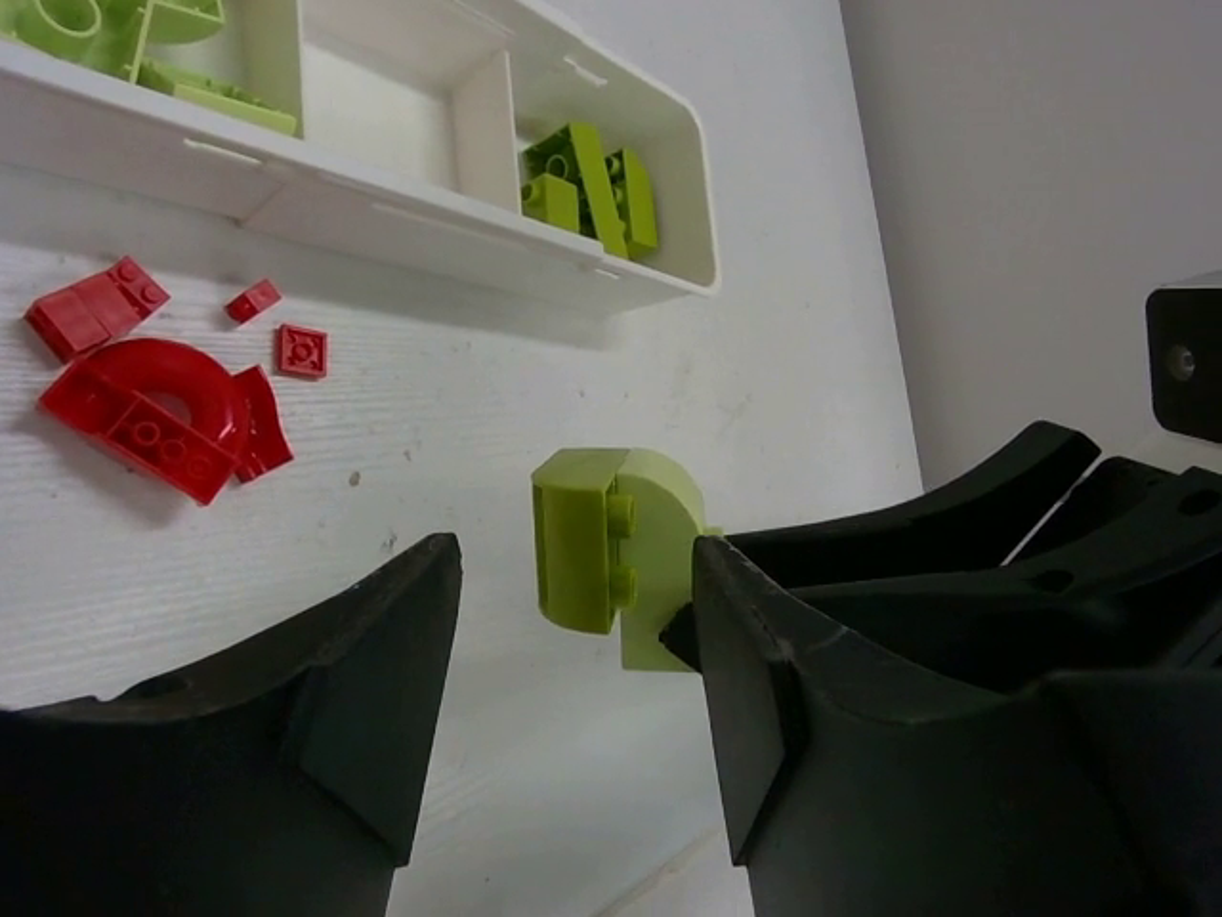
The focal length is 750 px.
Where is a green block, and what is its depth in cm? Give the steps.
Location: (631, 176)
Endpoints: (623, 149), (647, 253)
Size in pixels = √((647 − 623)² + (253 − 149)²) = 107 px
Actual size ≈ 5.1 cm
Distance = focal length × actual size ÷ size in pixels = 750 × 5.1 ÷ 107 = 35.7 cm
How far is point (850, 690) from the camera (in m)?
0.073
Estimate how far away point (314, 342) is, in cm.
26.1
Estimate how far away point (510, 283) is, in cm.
31.9
